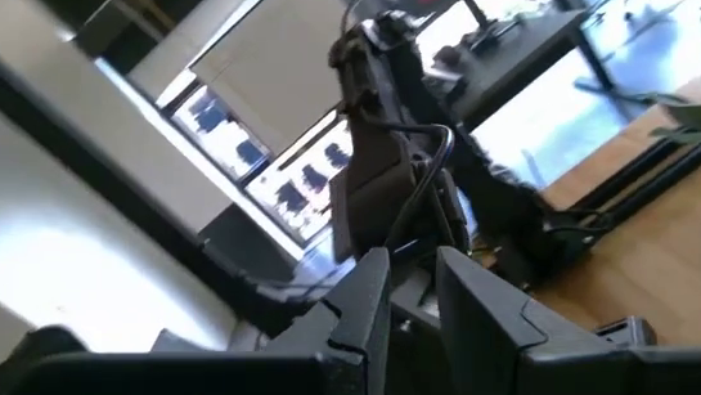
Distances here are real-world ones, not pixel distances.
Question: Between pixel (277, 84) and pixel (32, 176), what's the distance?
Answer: 180 cm

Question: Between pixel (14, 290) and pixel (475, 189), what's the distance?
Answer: 275 cm

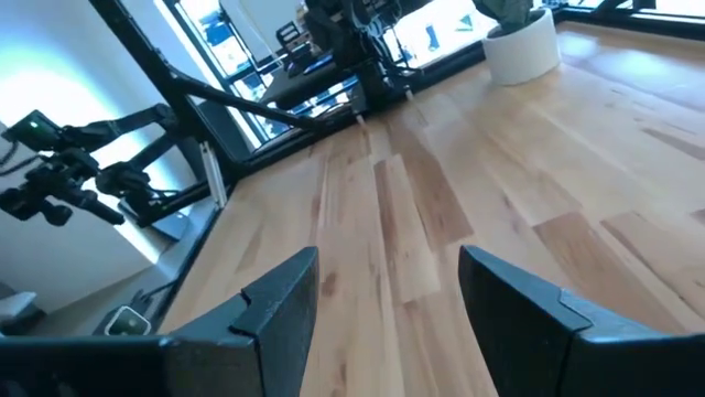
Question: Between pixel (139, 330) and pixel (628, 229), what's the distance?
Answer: 52 cm

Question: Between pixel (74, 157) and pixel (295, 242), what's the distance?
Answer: 55 cm

